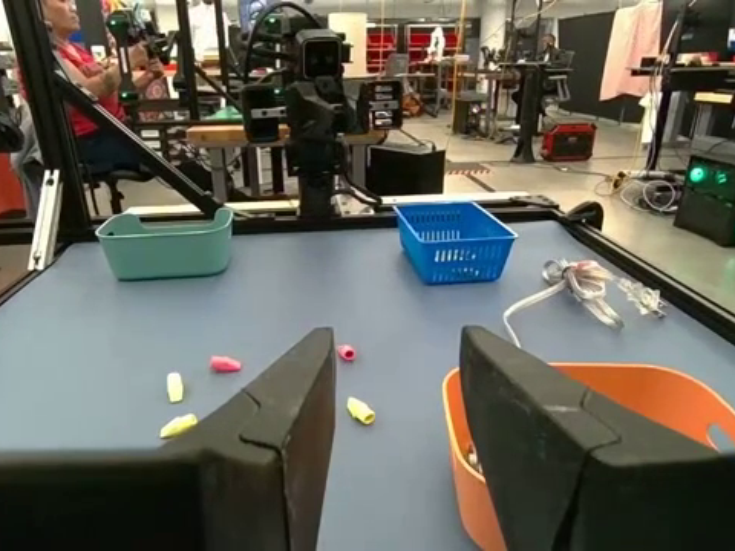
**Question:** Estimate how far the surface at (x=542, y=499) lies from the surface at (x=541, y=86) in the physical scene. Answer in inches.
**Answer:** About 203.0 inches apart.

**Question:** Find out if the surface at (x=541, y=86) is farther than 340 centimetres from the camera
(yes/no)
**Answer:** yes

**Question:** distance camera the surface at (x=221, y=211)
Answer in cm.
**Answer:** It's roughly 66.1 centimetres from the lens.

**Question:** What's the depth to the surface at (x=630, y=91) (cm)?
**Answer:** Depth: 444.3 centimetres.

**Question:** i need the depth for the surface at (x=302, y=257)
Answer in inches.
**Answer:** That's 25.7 inches.

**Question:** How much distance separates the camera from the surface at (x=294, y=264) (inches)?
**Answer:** It's roughly 24.8 inches from the lens.

